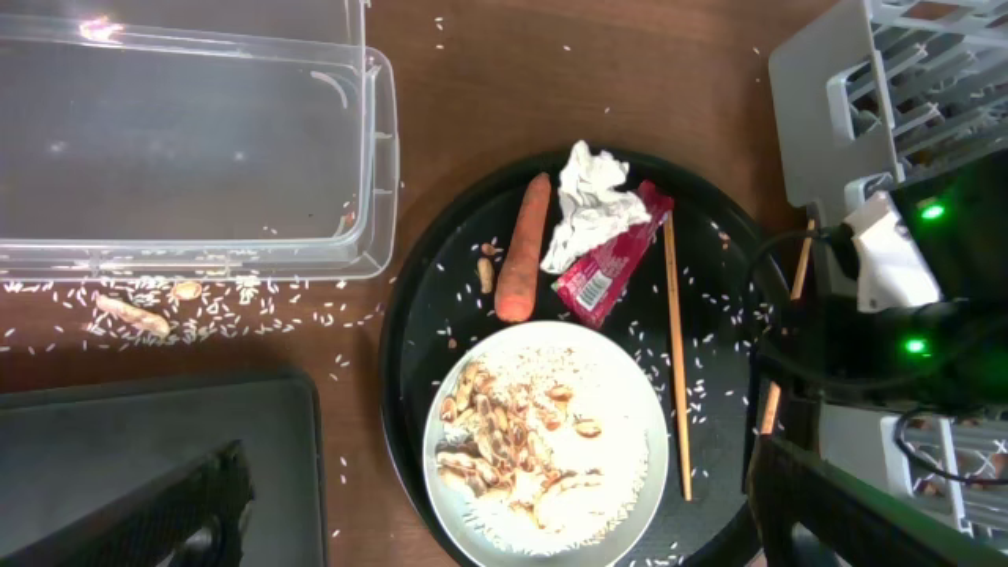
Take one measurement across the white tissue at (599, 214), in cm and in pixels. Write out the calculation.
Actual size ≈ 6.7 cm
Edge pixels: (561, 206), (643, 223)
Size in pixels = √((643 - 561)² + (223 - 206)²) = 84 px
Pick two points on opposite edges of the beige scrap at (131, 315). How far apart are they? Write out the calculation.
Actual size ≈ 5.1 cm
Edge pixels: (97, 302), (169, 330)
Size in pixels = √((169 - 97)² + (330 - 302)²) = 77 px
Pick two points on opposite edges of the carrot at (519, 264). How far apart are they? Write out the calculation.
Actual size ≈ 11.7 cm
Edge pixels: (511, 322), (532, 180)
Size in pixels = √((532 - 511)² + (322 - 180)²) = 144 px
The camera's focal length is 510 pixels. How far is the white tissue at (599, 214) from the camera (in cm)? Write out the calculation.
Depth = focal length · actual size / size in pixels = 510 · 6.7 / 84 = 40.7 cm
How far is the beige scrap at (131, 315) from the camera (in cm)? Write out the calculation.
Depth = focal length · actual size / size in pixels = 510 · 5.1 / 77 = 33.8 cm
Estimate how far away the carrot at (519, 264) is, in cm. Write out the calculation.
Depth = focal length · actual size / size in pixels = 510 · 11.7 / 144 = 41.4 cm
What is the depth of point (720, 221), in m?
0.46
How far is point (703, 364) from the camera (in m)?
0.43
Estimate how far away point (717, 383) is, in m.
0.43
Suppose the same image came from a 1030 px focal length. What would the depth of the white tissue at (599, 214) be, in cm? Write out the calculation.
Depth = focal length · actual size / size in pixels = 1030 · 6.7 / 84 = 82.2 cm
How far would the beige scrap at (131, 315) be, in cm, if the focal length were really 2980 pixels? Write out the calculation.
Depth = focal length · actual size / size in pixels = 2980 · 5.1 / 77 = 197.4 cm
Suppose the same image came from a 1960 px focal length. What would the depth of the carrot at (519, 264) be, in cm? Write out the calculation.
Depth = focal length · actual size / size in pixels = 1960 · 11.7 / 144 = 159.2 cm
